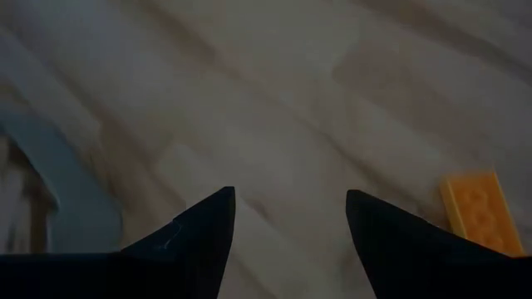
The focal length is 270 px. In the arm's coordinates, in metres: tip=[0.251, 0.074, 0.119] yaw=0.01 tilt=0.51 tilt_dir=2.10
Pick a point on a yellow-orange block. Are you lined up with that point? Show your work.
Yellow-orange block: pixel (471, 192)
Going straight down, the gripper lands at: (321, 184)
Gap right in the picture ≈ 0.108 m
Gap up in the picture ≈ -0.004 m
Picture right, in the arm's axes = (cos(yaw), sin(yaw)) = (cos(0.01), sin(0.01)) = (1.000, 0.010)
Picture up, in the arm's axes = (-sin(yaw), cos(yaw)) = (-0.010, 1.000)
Move = gap right · picture right + gap up · picture up = 0.108 · (1.000, 0.010) + (-0.004) · (-0.010, 1.000) = (0.108, -0.003) m
Goal = tip + move = (0.251, 0.074) + (0.108, -0.003) = (0.359, 0.071) m
Distance to move = √(0.108² + (-0.003)²) = 0.108 m
Lined up (within 0.02 m)? 0.108 ≥ 0.02, so no
